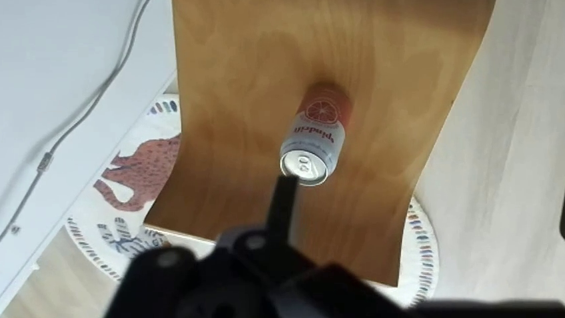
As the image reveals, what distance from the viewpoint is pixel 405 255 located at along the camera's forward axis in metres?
1.710

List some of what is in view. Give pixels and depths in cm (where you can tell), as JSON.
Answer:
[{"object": "round patterned mat", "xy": [424, 251], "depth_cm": 167.3}, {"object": "cord", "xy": [126, 54]}]

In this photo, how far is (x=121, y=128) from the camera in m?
1.115

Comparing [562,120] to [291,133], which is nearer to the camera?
[291,133]

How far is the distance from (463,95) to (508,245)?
2.012 ft

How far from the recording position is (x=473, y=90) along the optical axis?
4.107ft

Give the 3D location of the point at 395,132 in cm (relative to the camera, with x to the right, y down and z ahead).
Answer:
(14.8, -3.5, 62.9)

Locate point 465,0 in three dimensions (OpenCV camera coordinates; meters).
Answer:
(0.193, -0.168, 0.492)

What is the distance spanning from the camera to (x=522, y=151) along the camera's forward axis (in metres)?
1.328

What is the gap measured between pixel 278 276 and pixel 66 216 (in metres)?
0.973

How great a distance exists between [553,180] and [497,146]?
0.210 meters

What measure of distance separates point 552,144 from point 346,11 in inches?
40.36

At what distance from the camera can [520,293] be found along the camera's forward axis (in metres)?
1.711

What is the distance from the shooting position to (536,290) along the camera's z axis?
5.512ft

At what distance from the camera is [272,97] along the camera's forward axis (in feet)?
2.115

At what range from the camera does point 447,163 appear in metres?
1.423

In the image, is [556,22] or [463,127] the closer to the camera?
[556,22]
